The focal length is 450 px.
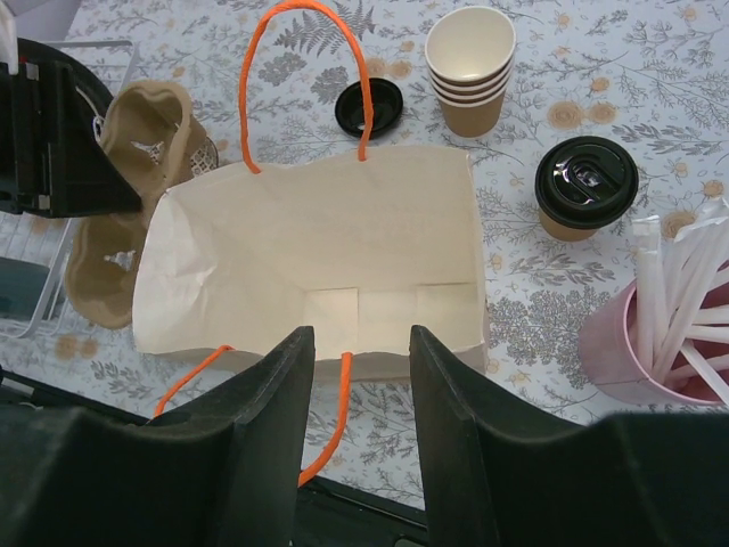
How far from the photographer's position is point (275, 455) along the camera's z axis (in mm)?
89

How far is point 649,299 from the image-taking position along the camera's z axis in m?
0.318

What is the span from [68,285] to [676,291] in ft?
1.614

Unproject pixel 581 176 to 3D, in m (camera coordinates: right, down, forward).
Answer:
(0.196, -0.093, 0.402)

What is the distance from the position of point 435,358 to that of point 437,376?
0.042 feet

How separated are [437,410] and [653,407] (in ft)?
1.453

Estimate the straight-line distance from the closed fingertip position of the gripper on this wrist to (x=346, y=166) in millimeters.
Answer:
168

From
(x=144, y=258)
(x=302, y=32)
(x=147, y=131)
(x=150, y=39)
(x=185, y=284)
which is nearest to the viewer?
(x=144, y=258)

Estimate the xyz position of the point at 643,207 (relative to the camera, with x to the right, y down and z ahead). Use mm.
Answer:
(302, -77, 482)

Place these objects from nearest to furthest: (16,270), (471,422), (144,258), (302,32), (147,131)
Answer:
(471,422) → (144,258) → (147,131) → (16,270) → (302,32)

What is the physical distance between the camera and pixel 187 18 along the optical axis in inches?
28.95

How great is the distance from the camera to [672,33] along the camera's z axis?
1.715 feet

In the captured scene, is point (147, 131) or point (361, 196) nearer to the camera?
point (361, 196)

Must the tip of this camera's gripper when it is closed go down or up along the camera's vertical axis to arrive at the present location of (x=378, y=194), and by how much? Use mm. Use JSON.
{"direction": "up", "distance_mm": 79}

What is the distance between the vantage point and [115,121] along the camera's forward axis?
0.397m

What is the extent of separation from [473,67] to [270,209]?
0.251 metres

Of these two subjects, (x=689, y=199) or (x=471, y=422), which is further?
(x=689, y=199)

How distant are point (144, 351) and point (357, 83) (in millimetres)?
459

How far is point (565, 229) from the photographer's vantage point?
43.5cm

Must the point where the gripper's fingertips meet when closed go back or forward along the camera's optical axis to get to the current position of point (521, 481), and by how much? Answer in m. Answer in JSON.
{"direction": "back", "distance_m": 0.098}

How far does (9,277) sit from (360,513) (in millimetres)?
536

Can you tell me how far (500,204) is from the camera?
0.522 m

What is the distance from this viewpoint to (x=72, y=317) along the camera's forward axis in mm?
633

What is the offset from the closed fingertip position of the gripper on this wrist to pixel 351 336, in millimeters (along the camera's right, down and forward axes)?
(-14, 49, 376)

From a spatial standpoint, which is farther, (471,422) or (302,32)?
(302,32)

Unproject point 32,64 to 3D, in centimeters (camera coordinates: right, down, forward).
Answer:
(-20.5, -13.2, 27.3)

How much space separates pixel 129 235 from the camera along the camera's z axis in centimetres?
39.3
